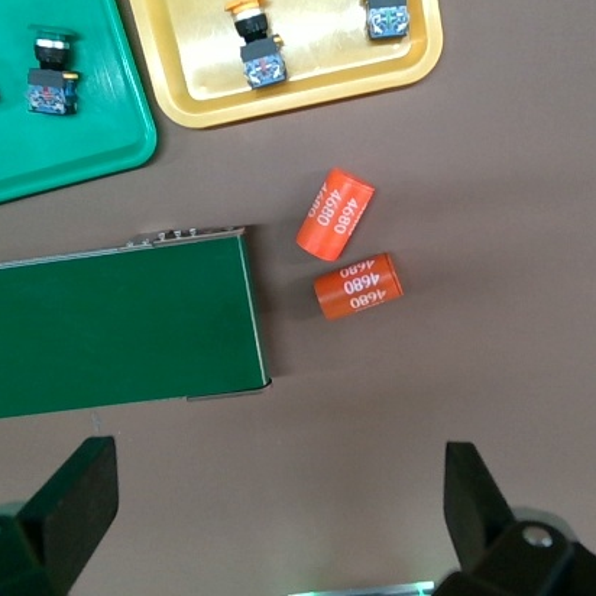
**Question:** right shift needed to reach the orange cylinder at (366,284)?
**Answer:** yes

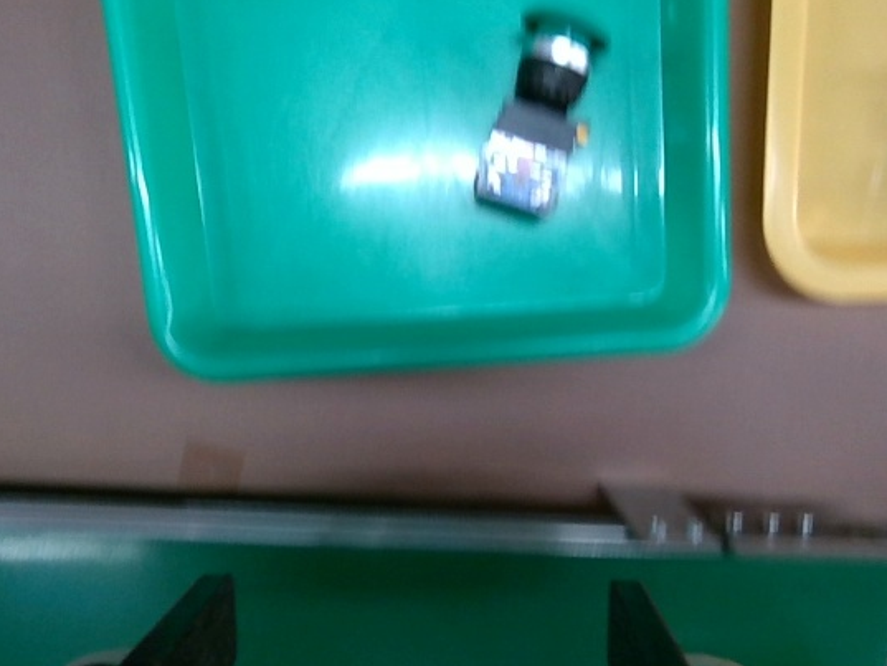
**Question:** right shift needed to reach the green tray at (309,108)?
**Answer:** no

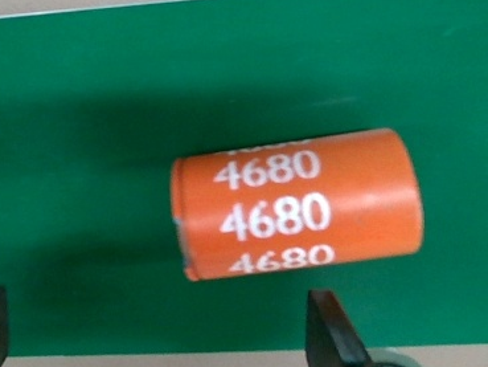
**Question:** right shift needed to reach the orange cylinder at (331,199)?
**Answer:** yes

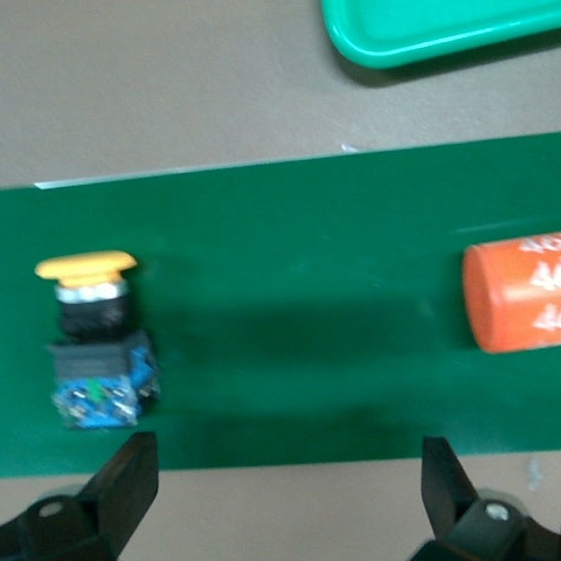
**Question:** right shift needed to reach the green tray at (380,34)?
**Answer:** yes

